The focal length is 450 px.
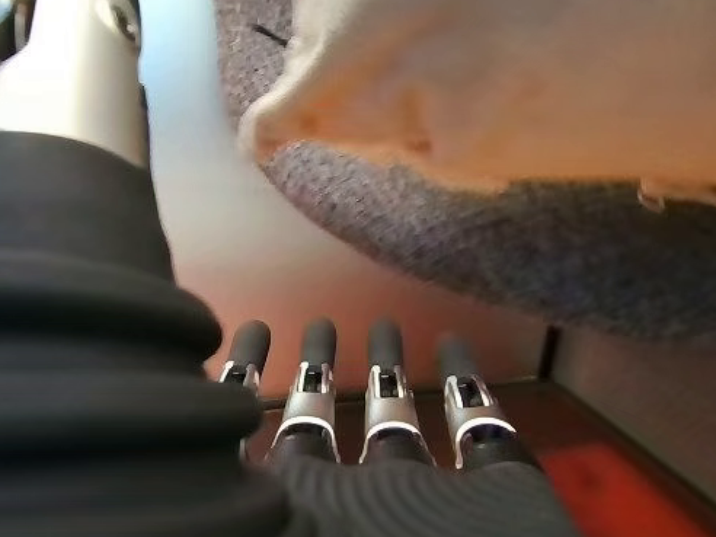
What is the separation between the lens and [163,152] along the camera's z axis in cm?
63.4

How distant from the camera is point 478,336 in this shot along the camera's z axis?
0.914 meters

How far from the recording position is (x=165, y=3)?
1.907 ft

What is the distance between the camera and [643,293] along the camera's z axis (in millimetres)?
272

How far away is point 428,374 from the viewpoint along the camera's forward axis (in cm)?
90.1
